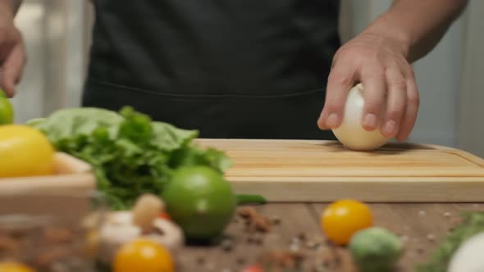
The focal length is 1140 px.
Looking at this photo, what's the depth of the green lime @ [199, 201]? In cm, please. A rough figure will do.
Depth: 87cm.

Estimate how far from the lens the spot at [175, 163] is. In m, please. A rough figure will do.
Its depth is about 0.96m.

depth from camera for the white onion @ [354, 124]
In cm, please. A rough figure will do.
About 129cm from the camera.

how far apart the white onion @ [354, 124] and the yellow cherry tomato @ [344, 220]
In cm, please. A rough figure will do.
The distance is about 38cm.

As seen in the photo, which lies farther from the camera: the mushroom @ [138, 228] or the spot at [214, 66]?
Looks like the spot at [214, 66].

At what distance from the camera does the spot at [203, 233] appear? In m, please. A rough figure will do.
About 0.89m from the camera.

